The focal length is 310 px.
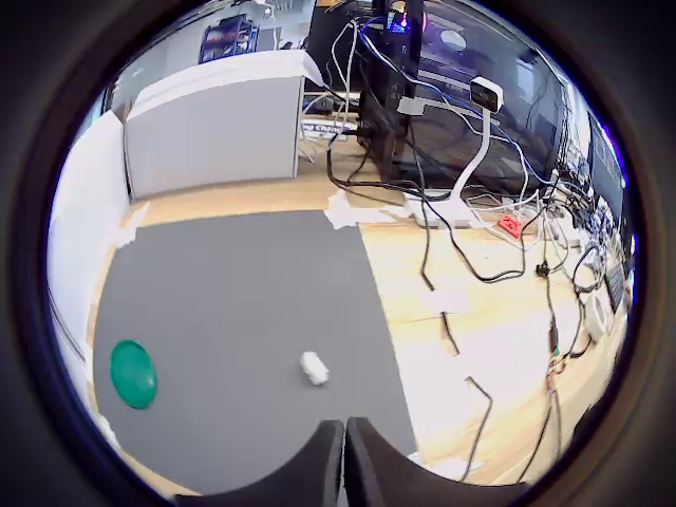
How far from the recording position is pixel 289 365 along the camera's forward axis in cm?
25.5

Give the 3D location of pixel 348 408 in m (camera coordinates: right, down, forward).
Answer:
(0.006, 0.128, 0.232)

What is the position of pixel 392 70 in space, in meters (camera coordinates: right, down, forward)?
(0.079, -0.297, 0.352)

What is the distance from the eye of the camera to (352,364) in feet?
0.864

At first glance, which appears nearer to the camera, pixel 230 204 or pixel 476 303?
pixel 476 303

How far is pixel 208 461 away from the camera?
6.47 inches

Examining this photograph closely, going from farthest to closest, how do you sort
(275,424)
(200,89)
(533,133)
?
(533,133)
(200,89)
(275,424)

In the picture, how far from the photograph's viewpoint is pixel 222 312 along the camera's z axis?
0.286m

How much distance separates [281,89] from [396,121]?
0.179m

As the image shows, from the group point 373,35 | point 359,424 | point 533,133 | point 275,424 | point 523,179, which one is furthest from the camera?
point 523,179

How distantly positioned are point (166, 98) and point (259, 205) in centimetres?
27.6

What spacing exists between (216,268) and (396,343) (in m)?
0.218

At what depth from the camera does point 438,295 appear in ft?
1.084

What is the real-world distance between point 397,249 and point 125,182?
0.499 m

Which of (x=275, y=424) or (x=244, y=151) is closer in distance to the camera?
(x=275, y=424)

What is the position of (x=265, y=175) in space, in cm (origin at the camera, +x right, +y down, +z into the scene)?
(-12.5, -14.2, 46.5)

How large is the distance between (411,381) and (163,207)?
44.4 cm

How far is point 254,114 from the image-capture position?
37.4 cm

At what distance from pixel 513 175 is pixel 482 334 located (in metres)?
0.390

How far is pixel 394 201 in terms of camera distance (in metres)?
0.453

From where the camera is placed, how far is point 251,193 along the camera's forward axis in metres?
0.435

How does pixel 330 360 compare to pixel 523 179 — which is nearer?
pixel 330 360

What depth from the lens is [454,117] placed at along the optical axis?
0.386 m
